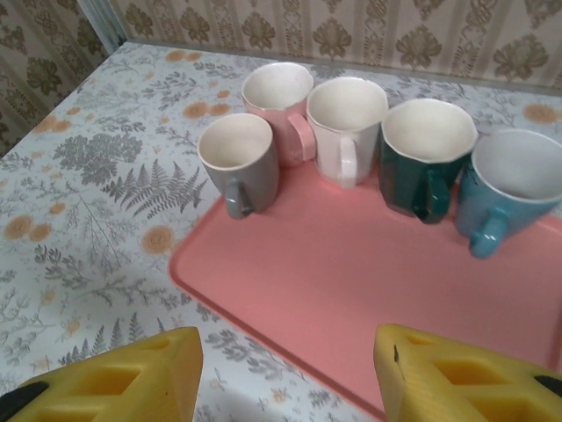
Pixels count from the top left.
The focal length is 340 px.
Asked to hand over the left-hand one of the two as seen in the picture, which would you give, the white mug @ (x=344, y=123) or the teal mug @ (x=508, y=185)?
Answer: The white mug.
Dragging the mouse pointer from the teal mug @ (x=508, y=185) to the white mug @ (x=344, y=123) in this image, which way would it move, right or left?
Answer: Left.
